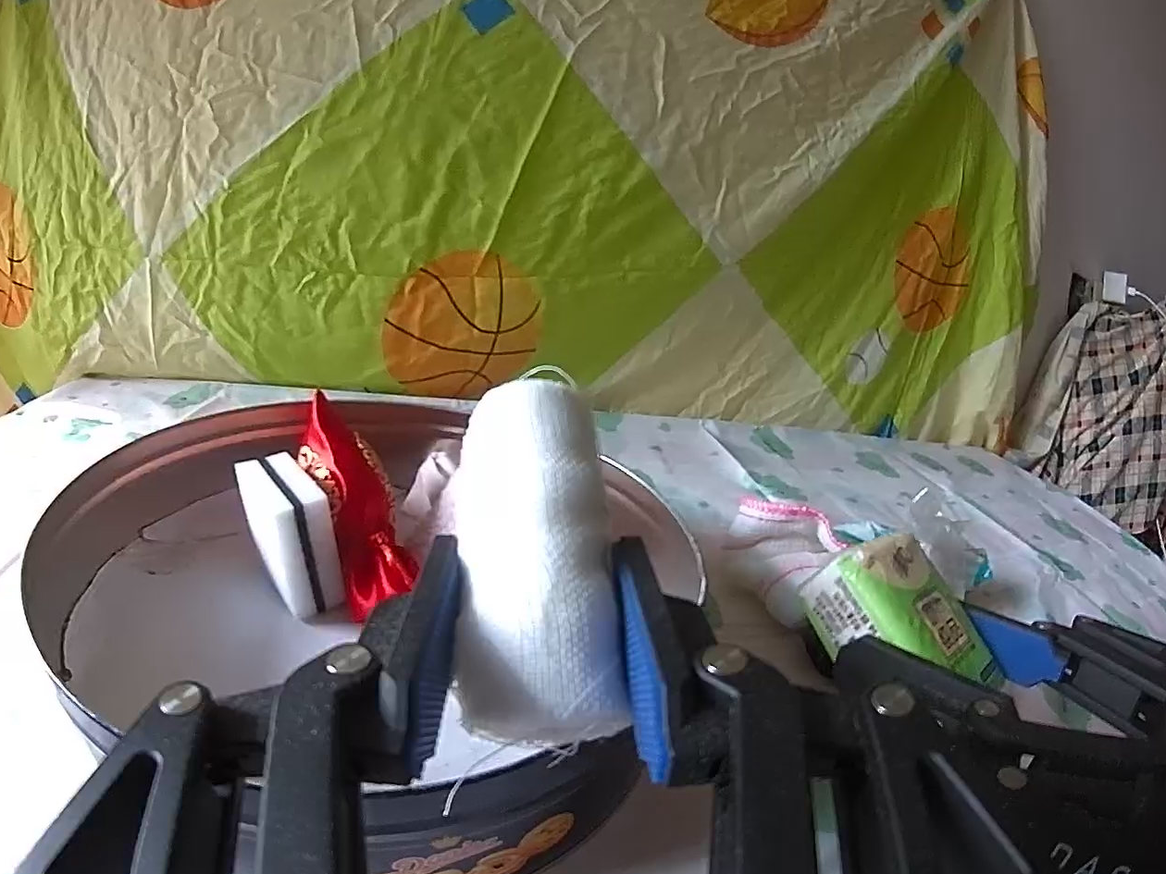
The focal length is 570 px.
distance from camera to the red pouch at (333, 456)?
249 mm or so.

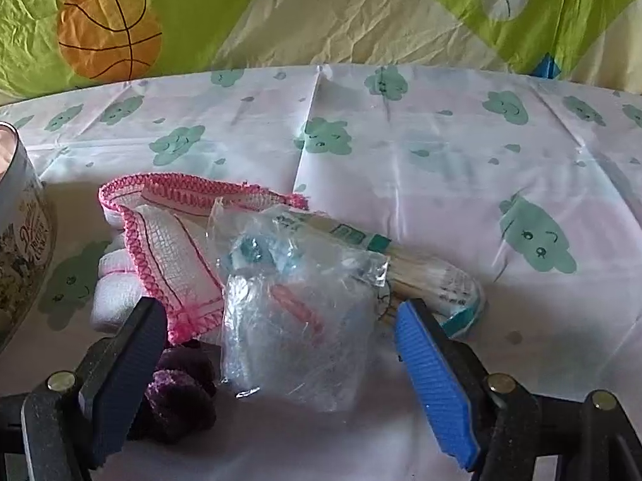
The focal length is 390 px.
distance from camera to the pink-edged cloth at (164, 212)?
170 mm or so.

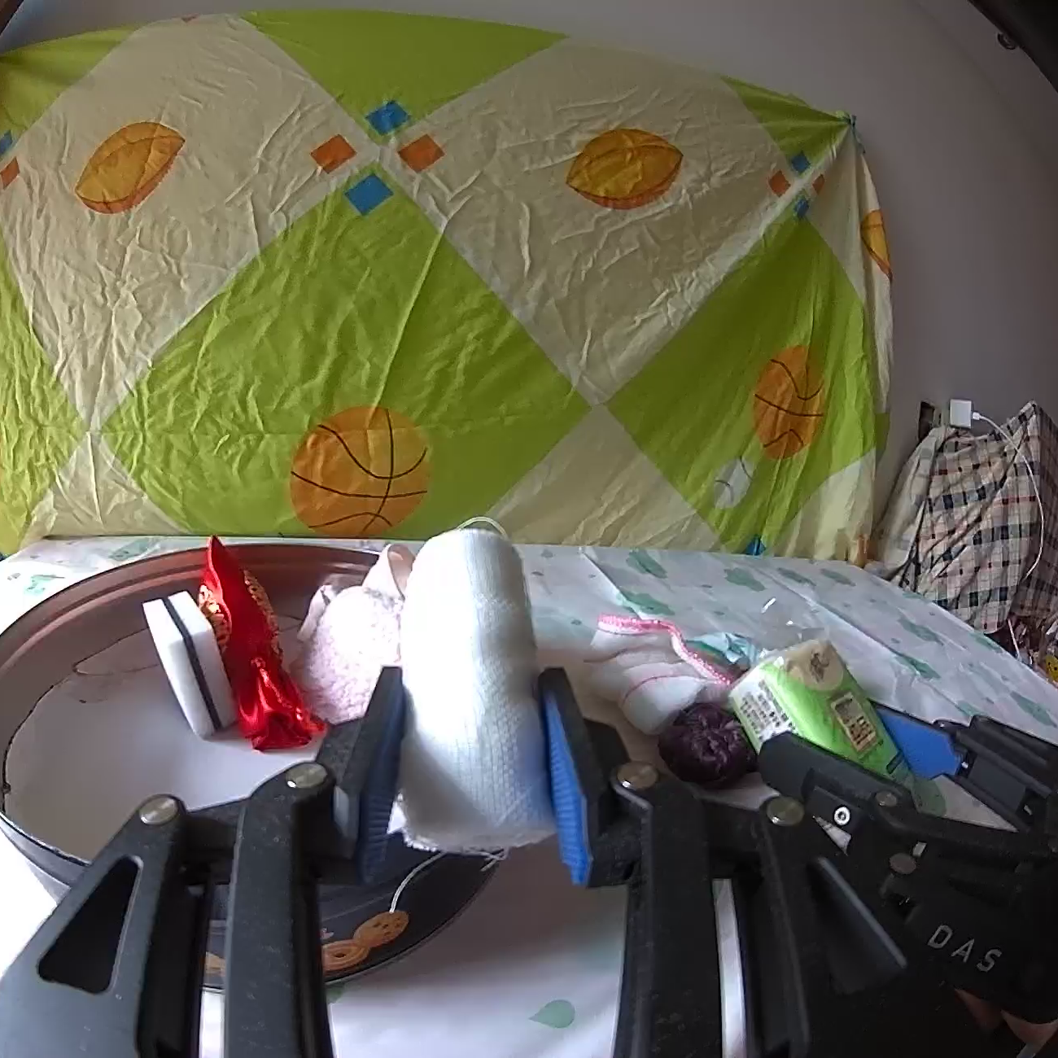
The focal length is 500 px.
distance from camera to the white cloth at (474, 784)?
95 mm or so.

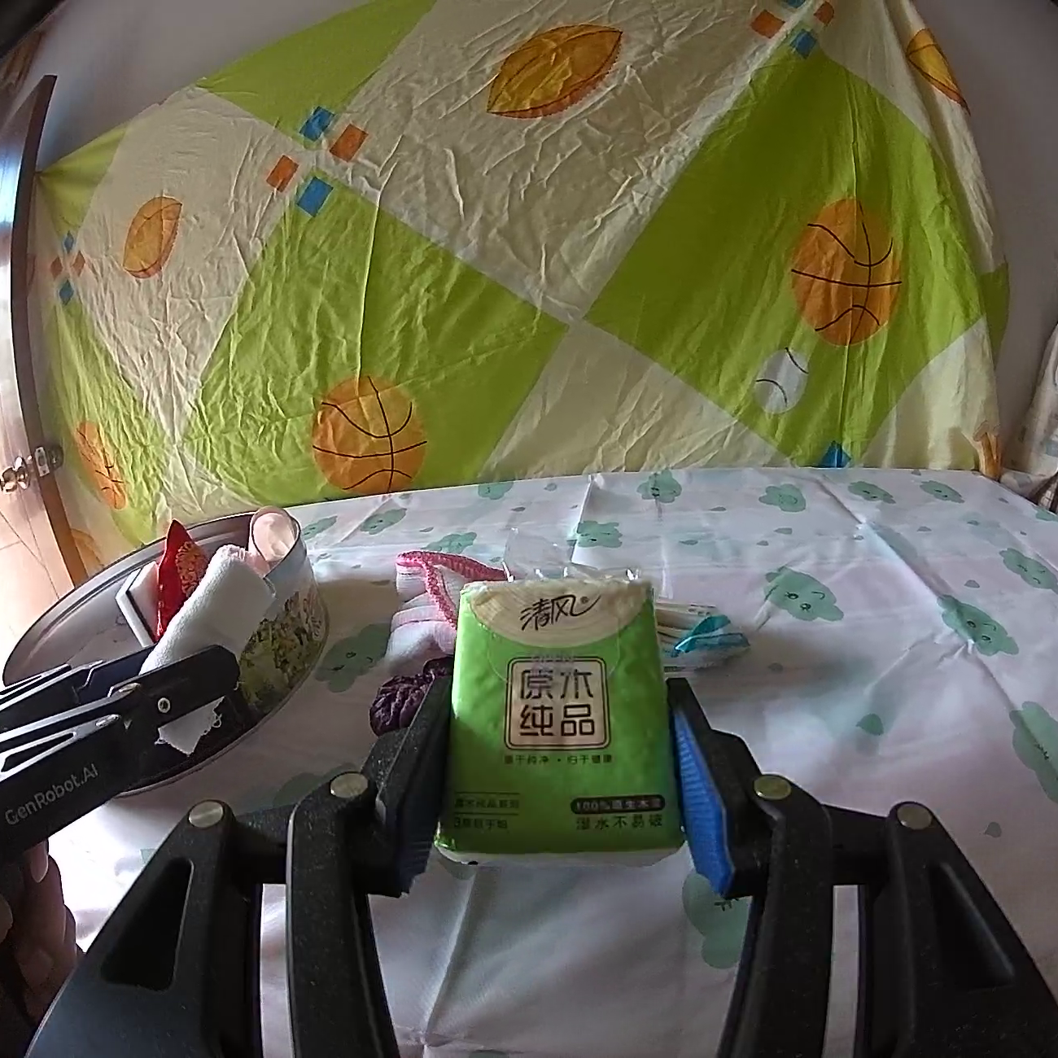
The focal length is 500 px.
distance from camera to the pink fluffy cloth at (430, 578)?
241 mm or so.

